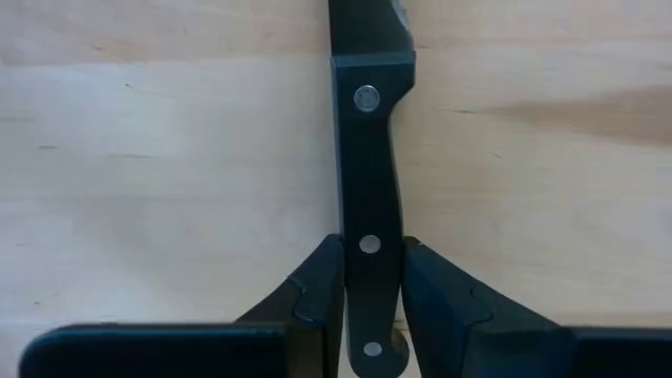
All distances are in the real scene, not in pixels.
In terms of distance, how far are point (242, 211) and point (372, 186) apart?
0.119ft

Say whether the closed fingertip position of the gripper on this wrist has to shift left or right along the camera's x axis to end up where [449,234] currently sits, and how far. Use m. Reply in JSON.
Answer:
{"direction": "right", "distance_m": 0.020}

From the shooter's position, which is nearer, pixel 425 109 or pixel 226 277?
pixel 425 109

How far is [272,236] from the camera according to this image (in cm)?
9.4

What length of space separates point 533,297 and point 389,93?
0.07 meters

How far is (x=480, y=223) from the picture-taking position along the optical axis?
3.48 inches

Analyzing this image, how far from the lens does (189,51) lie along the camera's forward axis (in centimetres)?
7.7

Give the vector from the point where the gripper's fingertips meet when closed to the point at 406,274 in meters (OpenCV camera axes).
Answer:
(0.007, 0.001, -0.025)

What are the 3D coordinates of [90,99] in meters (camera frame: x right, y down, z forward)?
(-0.061, -0.023, 0.083)

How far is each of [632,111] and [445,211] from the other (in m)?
0.05

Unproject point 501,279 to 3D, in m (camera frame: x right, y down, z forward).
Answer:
(0.046, 0.025, 0.095)

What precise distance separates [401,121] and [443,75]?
0.53 inches

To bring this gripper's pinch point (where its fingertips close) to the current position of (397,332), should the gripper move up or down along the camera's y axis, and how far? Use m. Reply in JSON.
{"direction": "down", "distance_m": 0.021}

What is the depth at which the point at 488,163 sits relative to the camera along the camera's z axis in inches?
3.23

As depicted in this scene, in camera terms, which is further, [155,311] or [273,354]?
[155,311]

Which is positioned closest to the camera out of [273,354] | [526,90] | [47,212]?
[273,354]

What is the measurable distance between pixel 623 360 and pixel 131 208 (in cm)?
10.6

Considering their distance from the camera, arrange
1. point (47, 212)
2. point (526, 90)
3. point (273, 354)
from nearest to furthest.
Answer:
1. point (273, 354)
2. point (526, 90)
3. point (47, 212)

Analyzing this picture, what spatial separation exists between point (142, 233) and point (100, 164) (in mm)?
22

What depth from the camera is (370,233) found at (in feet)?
0.28

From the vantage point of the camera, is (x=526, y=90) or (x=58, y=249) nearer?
(x=526, y=90)

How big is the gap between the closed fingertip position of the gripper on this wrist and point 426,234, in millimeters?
24

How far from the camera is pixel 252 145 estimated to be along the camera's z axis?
0.09 meters

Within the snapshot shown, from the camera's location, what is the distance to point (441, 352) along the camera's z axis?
66 mm

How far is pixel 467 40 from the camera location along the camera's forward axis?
7.2cm

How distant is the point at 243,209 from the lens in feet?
0.30

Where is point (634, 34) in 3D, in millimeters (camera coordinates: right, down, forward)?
(61, -33, 70)
